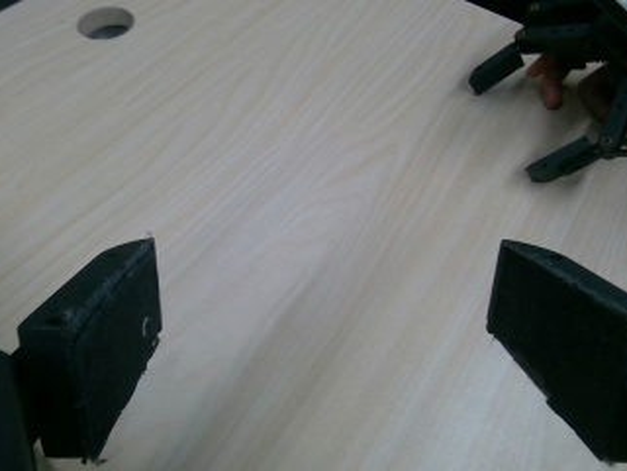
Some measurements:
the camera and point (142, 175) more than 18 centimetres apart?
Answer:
yes
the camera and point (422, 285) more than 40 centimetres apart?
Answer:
no
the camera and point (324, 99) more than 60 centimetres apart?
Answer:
no
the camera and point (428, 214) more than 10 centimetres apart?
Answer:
yes
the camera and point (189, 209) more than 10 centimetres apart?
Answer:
yes
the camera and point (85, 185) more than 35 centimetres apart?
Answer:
no
